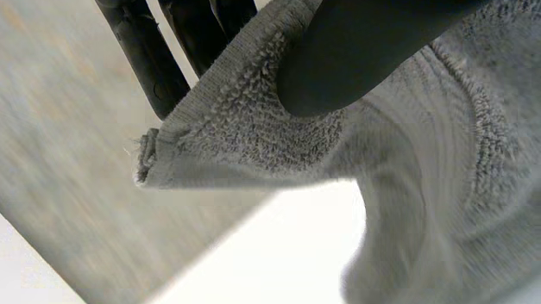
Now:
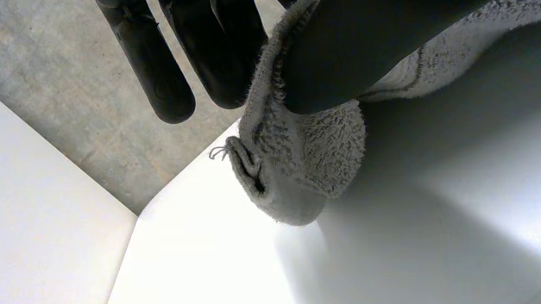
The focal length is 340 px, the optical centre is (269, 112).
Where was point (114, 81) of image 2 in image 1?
[115, 203]
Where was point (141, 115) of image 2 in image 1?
[136, 235]
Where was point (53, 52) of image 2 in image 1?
[65, 175]
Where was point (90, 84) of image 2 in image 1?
[93, 205]
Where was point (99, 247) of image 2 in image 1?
out of view
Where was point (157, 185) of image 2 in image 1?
[140, 302]
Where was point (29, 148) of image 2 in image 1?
[27, 269]
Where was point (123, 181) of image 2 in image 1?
[108, 298]
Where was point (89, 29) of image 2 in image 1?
[101, 157]
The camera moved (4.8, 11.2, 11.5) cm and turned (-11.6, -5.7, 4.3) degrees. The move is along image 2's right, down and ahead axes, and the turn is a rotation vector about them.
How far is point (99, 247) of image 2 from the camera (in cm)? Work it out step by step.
Match in image 1: out of view, so can't triangulate
Estimated depth ~ 46.6 cm
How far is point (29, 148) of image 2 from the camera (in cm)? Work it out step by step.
Match in image 1: (27, 269)
Lens distortion: small
Corrected for the turn = (27, 269) rotated by (11.6, 5.7, -4.3) degrees = (97, 199)
Parallax in x = 97 - 29 = 68 px
Pixels from centre = 97 - 269 = -172 px
Depth = (focal length * move right - pixels from centre * move ahead) / parallax = (340 * 4.8 - (-172) * 11.5) / 68 = (1632 - (-1978)) / 68 = 3610 / 68 = 53.1 cm
